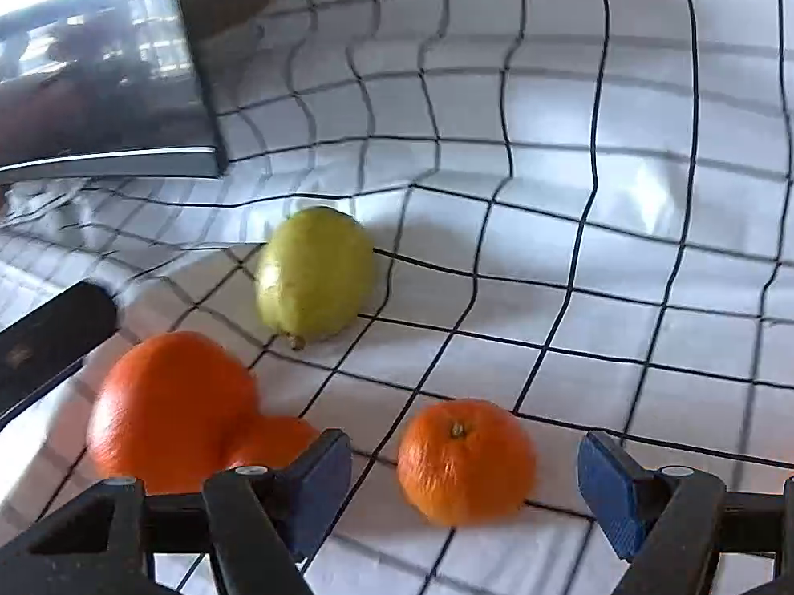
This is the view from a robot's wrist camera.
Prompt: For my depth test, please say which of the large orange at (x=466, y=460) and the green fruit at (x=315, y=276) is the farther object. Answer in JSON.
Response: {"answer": "green fruit"}

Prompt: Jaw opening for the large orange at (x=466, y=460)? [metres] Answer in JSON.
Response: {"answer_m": 0.047}

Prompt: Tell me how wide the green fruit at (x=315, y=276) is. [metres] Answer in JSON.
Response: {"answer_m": 0.057}

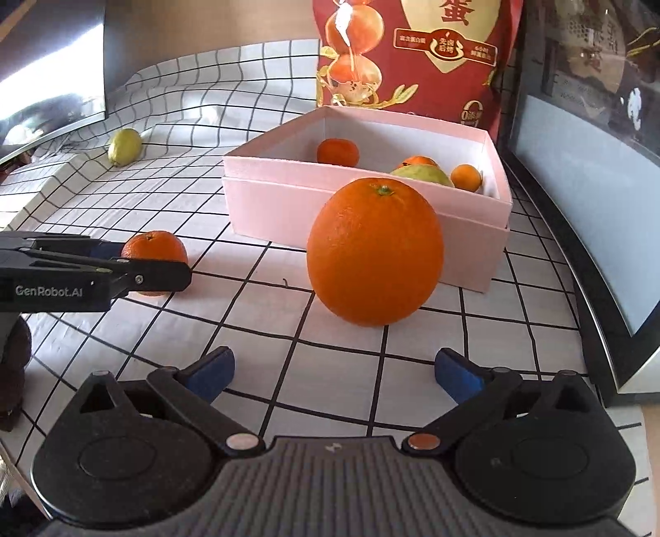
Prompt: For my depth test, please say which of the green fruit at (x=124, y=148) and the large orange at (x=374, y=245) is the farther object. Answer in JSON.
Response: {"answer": "green fruit"}

